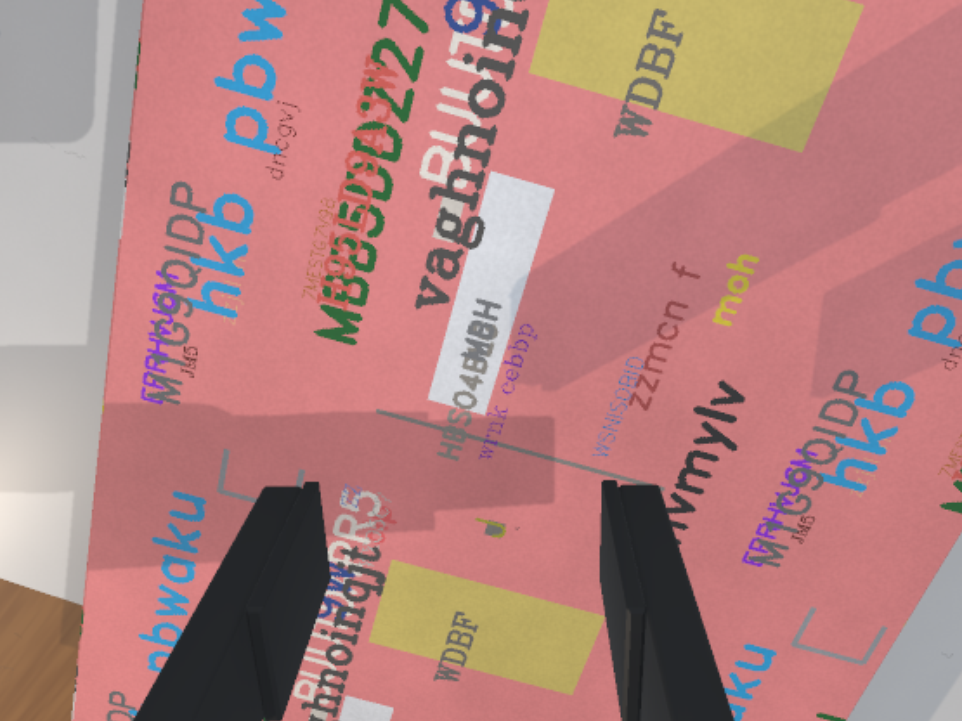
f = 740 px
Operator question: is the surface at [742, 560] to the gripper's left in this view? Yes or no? No.
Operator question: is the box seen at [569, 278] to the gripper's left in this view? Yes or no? No.
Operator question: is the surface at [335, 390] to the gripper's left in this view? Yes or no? Yes.
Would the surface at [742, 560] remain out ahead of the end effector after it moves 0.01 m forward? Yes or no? Yes.
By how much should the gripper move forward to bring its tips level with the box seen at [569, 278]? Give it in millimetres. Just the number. 22
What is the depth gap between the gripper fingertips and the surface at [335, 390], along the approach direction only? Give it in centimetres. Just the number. 2.4
